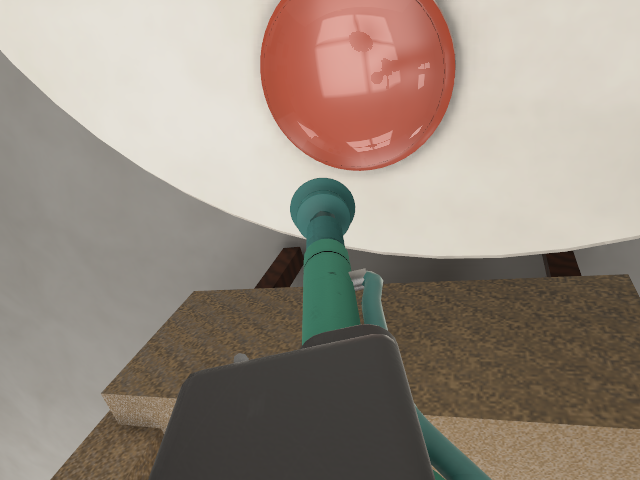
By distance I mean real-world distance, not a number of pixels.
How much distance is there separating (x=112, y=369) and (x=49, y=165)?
99.9 cm

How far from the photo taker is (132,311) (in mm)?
1880

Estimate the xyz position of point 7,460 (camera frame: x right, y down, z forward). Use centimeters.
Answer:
(-203.4, 143.5, 298.1)

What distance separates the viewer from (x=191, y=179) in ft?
1.82

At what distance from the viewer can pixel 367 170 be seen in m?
0.48

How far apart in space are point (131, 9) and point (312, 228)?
41.0cm

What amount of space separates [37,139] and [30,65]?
1.23 meters

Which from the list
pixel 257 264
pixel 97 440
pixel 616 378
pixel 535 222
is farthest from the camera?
pixel 257 264

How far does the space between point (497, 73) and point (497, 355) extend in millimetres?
444

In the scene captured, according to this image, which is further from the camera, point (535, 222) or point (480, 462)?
point (480, 462)

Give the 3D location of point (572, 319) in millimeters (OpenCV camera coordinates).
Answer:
(397, 125, 719)

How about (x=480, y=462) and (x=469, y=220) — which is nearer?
(x=469, y=220)

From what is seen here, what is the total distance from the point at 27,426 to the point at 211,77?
2.97 metres

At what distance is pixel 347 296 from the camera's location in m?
0.14

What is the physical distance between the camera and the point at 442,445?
0.09m

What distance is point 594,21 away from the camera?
36.6 centimetres

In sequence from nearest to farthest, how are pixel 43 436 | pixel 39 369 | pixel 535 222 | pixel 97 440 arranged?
pixel 535 222 < pixel 97 440 < pixel 39 369 < pixel 43 436

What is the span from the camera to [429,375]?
68.7 centimetres

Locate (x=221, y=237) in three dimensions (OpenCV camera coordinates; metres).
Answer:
(-0.334, -0.008, 1.554)

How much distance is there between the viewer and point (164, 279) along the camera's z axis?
1.73m

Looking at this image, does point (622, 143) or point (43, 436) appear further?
point (43, 436)

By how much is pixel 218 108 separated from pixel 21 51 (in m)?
0.26

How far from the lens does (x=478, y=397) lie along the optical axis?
2.064ft
